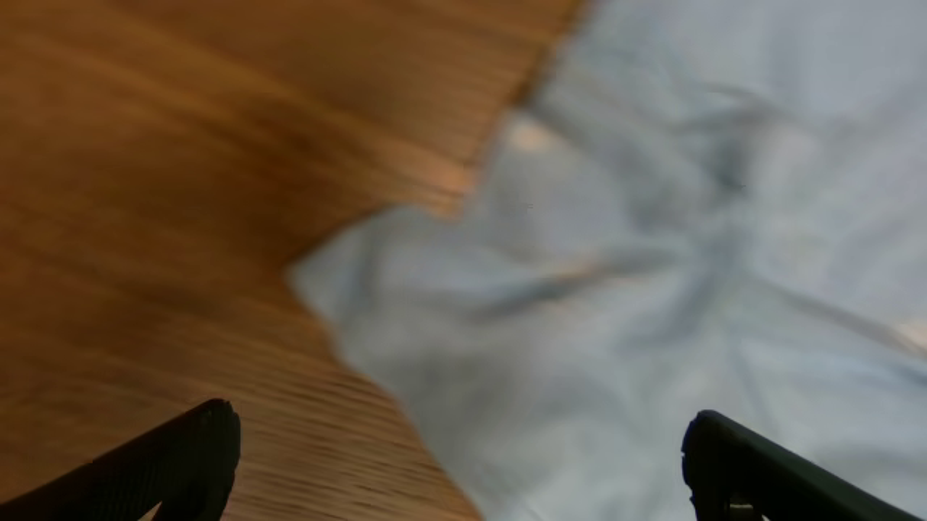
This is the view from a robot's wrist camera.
* **forward gap from the fingertips along the approach axis to the fabric at pixel (x=674, y=269):** 8.8 cm
* **left/right shift for the fabric at pixel (x=674, y=269):** 8.0 cm to the right
